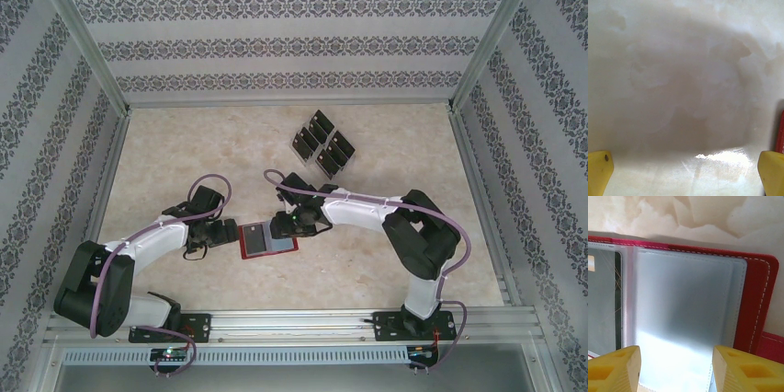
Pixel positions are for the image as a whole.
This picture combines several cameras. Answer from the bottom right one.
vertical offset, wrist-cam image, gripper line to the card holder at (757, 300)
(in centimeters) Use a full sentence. On the wrist cam picture, the card holder at (757, 300) is away from where the fingers aim, vertically, by 2.9 centimeters up.
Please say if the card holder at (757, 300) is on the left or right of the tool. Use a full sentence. The lateral correction needed for the card holder at (757, 300) is to the right.
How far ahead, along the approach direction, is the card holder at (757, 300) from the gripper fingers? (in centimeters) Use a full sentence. For the fingertips to be even with the card holder at (757, 300), the arm must advance 0.6 centimeters.
